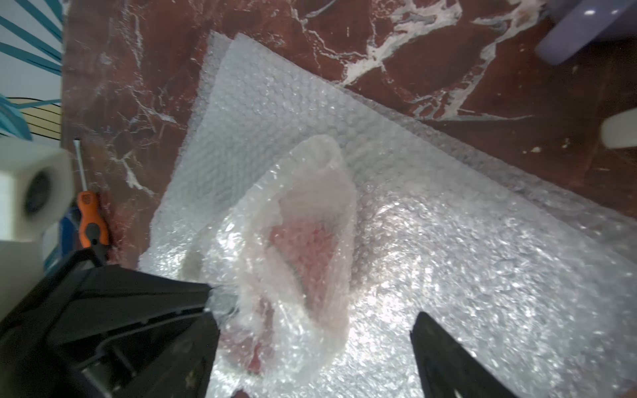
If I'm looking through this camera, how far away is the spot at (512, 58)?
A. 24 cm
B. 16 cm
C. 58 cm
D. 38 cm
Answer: B
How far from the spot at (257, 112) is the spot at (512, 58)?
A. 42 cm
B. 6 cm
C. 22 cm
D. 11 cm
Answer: C
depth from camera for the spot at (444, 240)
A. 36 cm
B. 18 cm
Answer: B
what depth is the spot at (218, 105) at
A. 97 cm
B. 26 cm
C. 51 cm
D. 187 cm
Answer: B
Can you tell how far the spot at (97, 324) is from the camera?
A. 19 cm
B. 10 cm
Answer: B
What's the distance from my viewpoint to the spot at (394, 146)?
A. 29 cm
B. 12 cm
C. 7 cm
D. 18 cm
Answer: D
